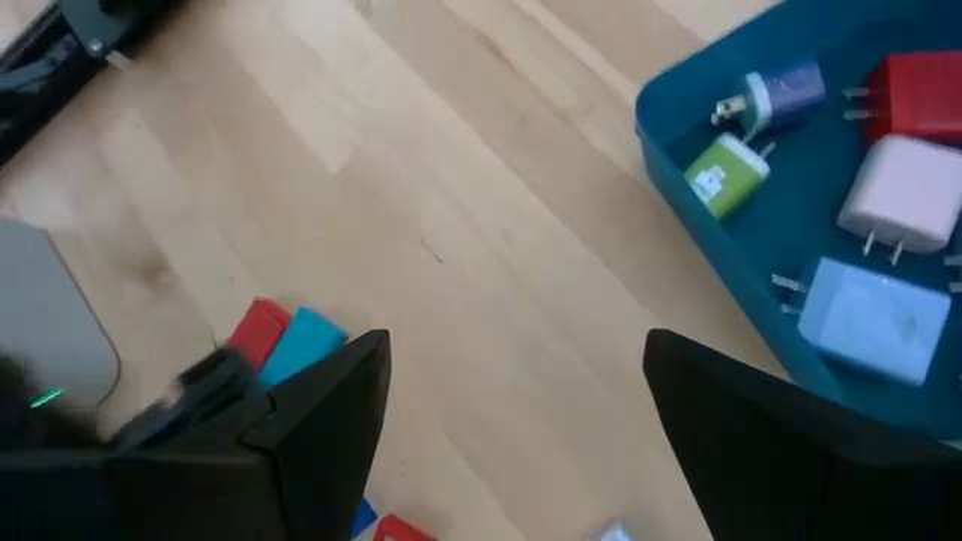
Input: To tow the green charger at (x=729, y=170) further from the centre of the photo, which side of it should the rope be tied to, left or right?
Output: right
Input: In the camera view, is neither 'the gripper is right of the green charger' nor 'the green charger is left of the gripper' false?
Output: no
